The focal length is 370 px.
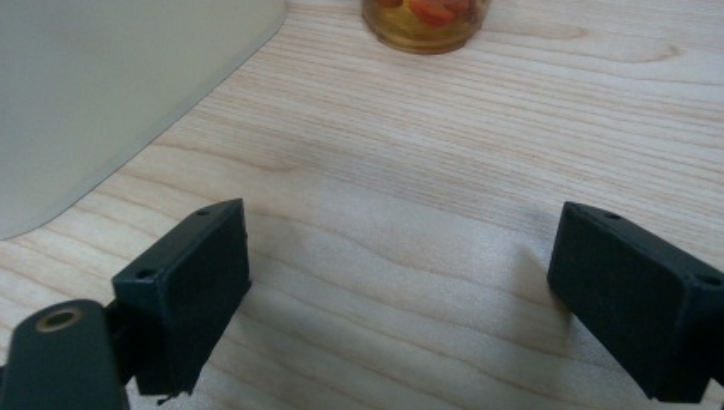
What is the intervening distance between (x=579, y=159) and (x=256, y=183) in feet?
0.337

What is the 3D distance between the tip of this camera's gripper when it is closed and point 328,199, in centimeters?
2.0

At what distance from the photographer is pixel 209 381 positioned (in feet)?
0.295

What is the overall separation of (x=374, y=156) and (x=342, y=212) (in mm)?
22

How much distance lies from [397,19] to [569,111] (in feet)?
0.225

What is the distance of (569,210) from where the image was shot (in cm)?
8.2

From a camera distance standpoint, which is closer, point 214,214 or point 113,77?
point 214,214

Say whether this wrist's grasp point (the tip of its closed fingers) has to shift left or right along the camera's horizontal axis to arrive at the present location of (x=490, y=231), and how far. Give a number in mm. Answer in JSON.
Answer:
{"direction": "right", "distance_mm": 29}

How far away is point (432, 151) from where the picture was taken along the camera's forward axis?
0.120 metres

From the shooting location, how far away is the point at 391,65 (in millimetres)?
138

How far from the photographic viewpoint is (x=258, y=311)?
98 millimetres

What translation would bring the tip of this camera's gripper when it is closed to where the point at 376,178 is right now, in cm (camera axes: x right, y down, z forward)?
(-0.4, -1.5, 0.4)

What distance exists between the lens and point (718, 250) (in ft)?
0.340

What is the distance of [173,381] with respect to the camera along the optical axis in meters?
0.062

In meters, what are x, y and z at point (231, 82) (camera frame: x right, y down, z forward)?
(-0.048, -0.045, 0.135)

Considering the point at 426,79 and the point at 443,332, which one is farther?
the point at 426,79

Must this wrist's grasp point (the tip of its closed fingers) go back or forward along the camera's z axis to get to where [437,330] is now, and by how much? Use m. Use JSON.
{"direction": "back", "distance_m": 0.018}

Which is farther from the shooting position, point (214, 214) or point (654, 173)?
point (654, 173)

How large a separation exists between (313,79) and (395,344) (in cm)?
9.5

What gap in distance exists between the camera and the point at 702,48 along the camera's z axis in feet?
0.461

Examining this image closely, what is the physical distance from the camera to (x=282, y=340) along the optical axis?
0.308 feet

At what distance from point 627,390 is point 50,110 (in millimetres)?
164

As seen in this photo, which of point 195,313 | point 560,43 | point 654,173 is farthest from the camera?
point 560,43

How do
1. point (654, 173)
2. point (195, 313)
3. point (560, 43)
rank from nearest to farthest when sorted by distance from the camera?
point (195, 313)
point (654, 173)
point (560, 43)

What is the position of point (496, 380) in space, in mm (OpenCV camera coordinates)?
(33, 42, 89)

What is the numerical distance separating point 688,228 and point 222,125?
0.484ft

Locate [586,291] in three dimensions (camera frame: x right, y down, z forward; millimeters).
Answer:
(47, 18, 77)
